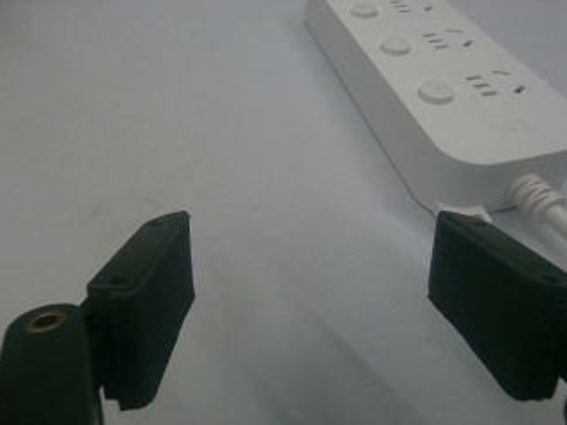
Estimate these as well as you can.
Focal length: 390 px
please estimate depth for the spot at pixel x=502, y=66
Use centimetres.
About 18.0 centimetres.

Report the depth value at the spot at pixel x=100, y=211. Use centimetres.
About 16.5 centimetres.

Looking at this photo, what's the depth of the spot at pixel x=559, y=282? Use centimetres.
About 6.7 centimetres.

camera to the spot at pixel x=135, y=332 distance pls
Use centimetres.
About 6.5 centimetres.

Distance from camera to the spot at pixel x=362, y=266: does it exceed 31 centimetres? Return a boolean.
False

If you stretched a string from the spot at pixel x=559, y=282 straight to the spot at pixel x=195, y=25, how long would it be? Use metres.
About 0.277 metres.

